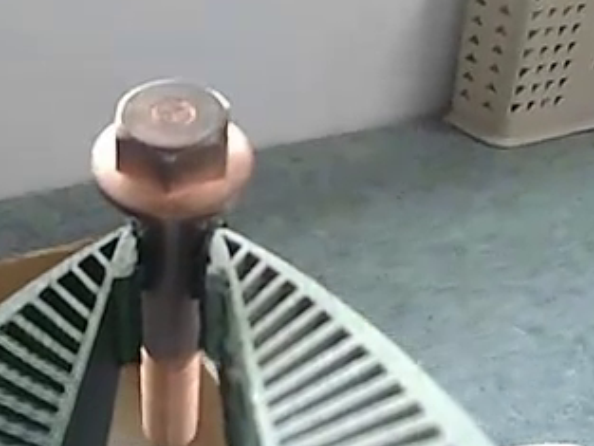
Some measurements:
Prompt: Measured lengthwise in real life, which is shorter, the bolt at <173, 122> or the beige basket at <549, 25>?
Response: bolt

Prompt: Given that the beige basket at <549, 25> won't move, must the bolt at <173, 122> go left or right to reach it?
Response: right

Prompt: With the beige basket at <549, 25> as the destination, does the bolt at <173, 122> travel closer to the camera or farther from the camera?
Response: farther

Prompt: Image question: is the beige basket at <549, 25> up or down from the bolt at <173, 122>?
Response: up

